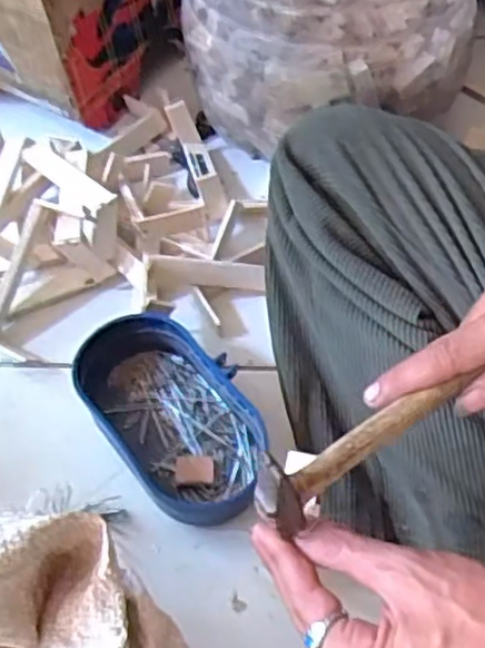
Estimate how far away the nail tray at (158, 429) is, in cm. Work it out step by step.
Endpoints: (105, 324), (245, 511)
Actual span ≈ 15.8 cm
Span in pixels = √((245 − 105)² + (511 − 324)²) = 234 px
Focal length ≈ 760 px
Depth = focal length × actual span ÷ span in pixels = 760 × 15.8 ÷ 234 = 51.3 cm
